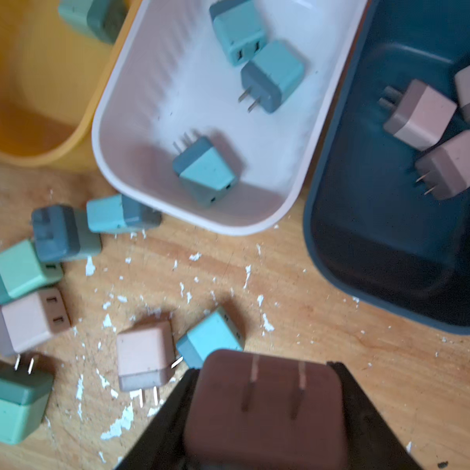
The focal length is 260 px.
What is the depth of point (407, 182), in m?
0.255
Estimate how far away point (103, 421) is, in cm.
24.0
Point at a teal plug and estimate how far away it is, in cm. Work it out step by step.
Position in the image: (242, 35)
Endpoints: (217, 38), (261, 18)
Apparent size = √((261 - 217)² + (38 - 18)²) = 48 px
Actual size ≈ 4.3 cm
Distance = focal length · actual size / apparent size = 260 · 4.3 / 48 = 23.3 cm
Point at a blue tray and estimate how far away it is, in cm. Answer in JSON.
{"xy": [441, 261], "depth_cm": 24.7}
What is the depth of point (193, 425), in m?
0.068
